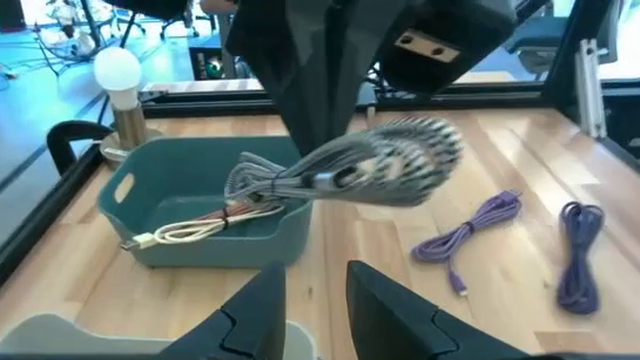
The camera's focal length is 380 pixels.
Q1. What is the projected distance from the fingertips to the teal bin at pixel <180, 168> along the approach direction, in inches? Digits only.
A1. 13.8

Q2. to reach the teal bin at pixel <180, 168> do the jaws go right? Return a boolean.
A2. false

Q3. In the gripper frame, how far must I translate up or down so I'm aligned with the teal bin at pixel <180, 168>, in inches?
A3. down 1.9

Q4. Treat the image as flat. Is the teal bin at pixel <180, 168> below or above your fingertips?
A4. above

